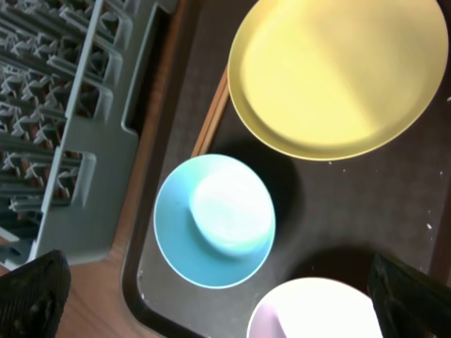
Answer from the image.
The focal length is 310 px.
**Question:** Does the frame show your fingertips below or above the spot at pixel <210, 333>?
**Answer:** Above.

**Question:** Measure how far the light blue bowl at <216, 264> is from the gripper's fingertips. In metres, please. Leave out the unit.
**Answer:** 0.219

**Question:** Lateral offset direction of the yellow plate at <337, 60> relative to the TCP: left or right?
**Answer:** right

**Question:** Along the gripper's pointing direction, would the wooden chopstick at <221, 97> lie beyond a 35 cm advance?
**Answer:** No.

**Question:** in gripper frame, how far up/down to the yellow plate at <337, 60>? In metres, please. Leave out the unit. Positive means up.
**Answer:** 0.045

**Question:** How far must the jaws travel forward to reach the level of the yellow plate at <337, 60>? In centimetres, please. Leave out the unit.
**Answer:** 22.9

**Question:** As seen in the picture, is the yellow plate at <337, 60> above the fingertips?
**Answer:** Yes.

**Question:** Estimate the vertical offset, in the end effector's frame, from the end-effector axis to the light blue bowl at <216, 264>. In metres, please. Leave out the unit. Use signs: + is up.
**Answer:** -0.143

